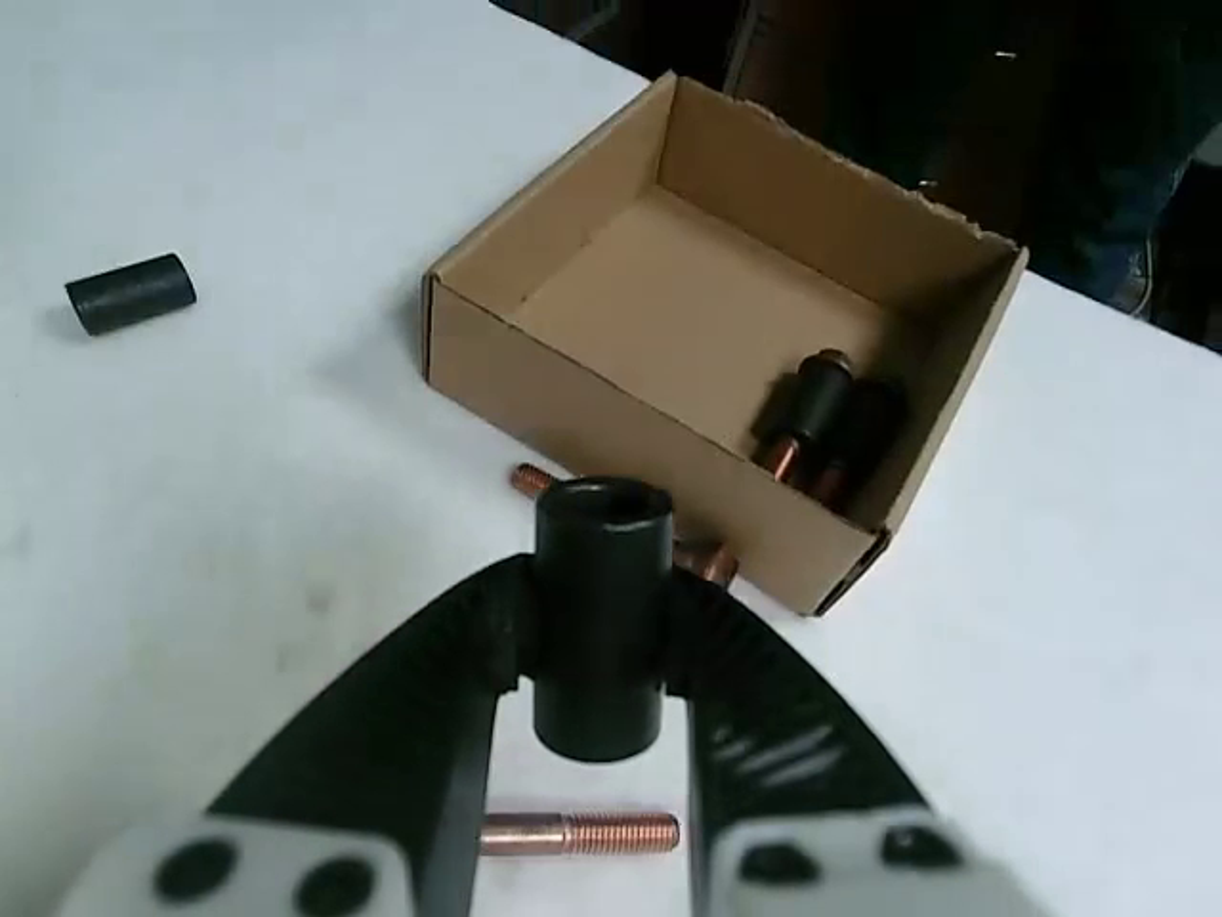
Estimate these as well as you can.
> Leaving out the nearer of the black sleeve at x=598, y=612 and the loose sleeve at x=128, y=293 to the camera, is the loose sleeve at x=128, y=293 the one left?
yes
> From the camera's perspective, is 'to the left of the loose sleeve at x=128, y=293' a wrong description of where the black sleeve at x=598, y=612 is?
yes
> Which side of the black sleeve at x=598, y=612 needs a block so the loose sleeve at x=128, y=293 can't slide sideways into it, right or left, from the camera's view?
left
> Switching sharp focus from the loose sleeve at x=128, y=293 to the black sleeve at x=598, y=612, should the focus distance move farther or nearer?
nearer
